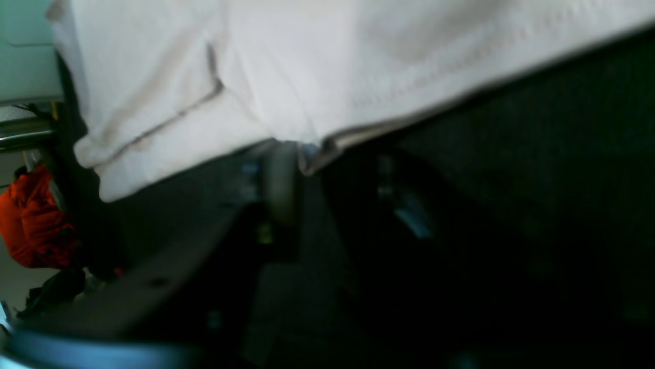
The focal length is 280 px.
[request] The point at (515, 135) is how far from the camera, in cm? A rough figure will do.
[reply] Depth: 8 centimeters.
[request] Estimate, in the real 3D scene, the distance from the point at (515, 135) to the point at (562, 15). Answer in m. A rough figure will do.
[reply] approx 0.03 meters
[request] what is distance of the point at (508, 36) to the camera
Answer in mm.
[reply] It's about 77 millimeters away.
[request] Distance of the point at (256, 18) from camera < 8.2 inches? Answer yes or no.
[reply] Yes.
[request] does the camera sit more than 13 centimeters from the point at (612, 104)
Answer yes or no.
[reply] No.
